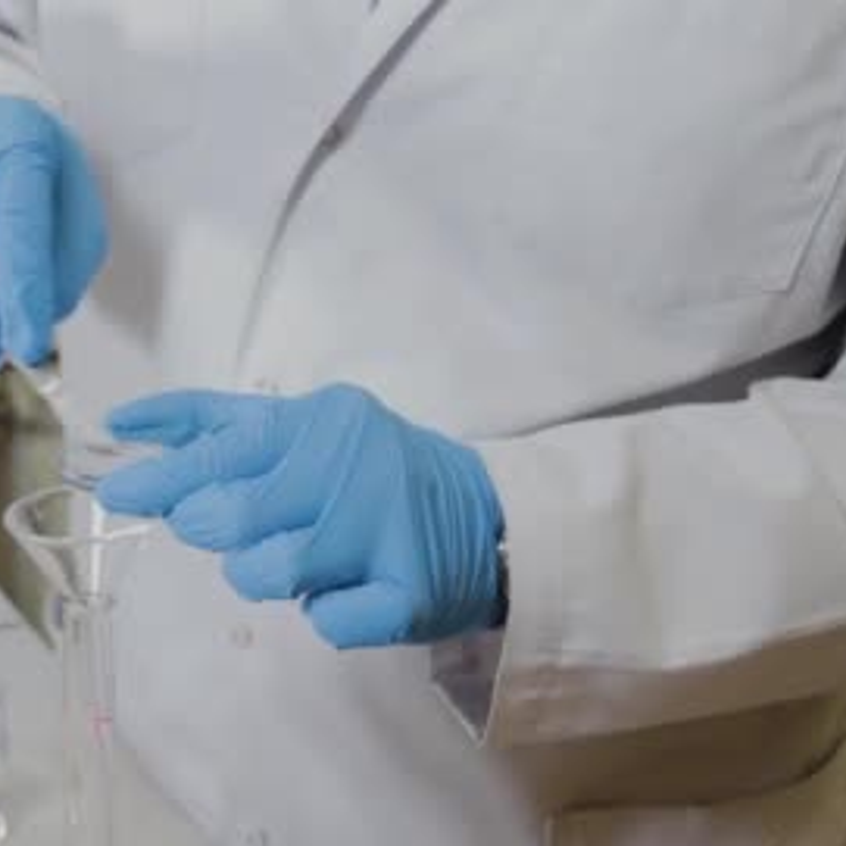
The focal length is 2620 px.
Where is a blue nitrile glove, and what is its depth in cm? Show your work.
Location: (323, 507)
Edges: (110, 426), (497, 575)
Size in pixels = √((497 - 110)² + (575 - 426)²) = 415 px
Physical size ≈ 15.8 cm
Distance = focal length · physical size / size in pixels = 2620 · 15.8 / 415 = 99.7 cm
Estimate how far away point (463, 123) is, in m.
1.127
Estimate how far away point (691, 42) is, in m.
1.076
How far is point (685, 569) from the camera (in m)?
1.026
